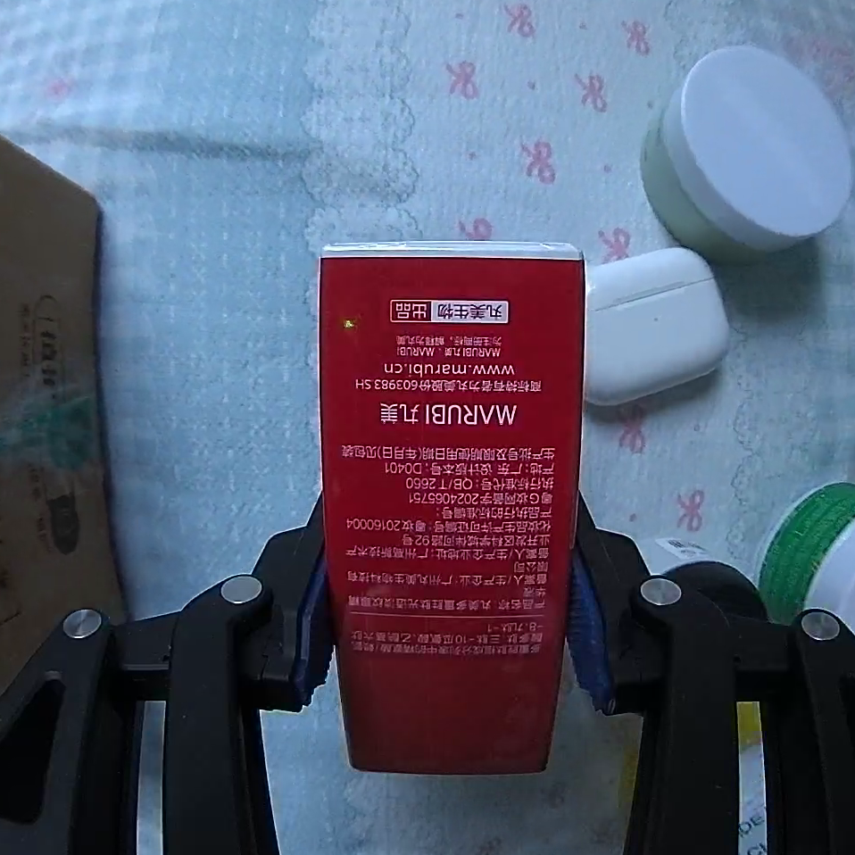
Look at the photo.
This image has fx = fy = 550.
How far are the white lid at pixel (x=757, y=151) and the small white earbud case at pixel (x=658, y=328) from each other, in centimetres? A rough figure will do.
7 centimetres.
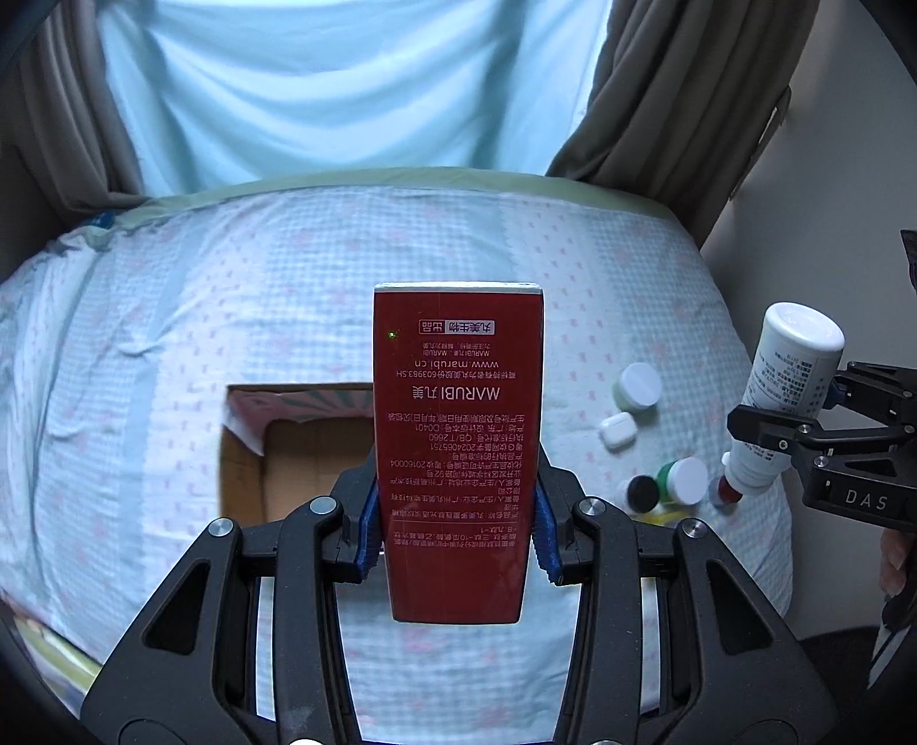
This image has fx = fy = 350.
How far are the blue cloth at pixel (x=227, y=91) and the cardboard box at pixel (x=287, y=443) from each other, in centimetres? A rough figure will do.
89 centimetres.
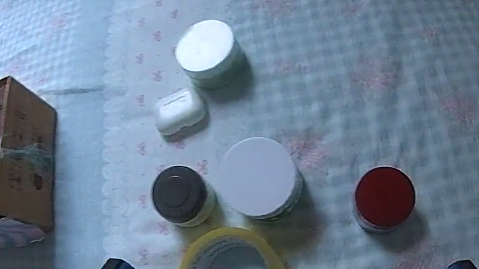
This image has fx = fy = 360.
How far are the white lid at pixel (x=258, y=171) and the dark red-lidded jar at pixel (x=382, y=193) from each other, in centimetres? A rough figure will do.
11 centimetres.
